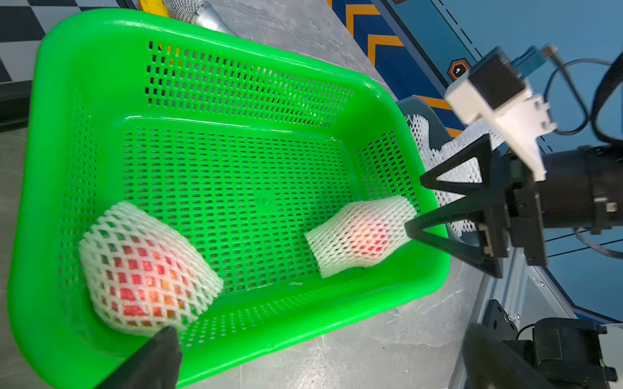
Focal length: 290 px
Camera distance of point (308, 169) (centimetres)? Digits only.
39.9
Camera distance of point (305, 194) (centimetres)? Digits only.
38.1
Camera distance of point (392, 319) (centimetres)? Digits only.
38.5
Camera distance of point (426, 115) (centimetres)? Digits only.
52.6
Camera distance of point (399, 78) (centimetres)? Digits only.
65.0
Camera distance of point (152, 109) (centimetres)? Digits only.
31.0
